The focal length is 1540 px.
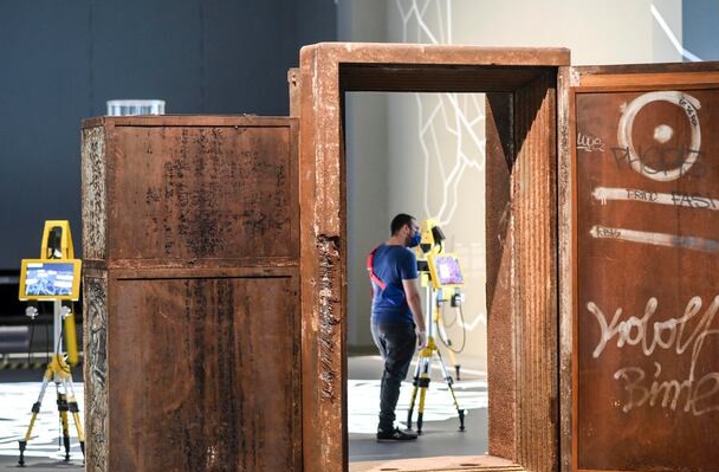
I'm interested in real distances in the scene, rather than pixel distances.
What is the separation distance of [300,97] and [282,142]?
25 cm

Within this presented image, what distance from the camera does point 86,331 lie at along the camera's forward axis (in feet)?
25.4

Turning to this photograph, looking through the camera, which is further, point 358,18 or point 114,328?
point 358,18

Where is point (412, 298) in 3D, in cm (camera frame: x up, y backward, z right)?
(-43, -1054, 36)

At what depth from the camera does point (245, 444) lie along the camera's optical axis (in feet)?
24.5

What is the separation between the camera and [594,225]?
7.49m

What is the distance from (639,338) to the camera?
7.43 meters

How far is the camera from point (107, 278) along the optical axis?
289 inches

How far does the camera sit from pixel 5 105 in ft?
72.2

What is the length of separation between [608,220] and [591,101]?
584 millimetres

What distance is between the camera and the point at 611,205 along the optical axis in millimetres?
7454

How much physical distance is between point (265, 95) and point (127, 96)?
208 cm

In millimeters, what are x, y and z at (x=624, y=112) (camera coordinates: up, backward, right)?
(590, -7384, 1274)

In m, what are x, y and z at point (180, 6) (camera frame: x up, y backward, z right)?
(3.34, -22.49, -2.60)

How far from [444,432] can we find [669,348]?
4157 millimetres

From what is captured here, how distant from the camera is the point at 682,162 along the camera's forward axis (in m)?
7.33

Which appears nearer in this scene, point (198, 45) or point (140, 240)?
point (140, 240)

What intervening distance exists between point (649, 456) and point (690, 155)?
1450 mm

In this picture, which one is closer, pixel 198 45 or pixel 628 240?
pixel 628 240

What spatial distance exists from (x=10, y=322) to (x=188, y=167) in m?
13.4

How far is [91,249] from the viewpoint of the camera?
7660 mm
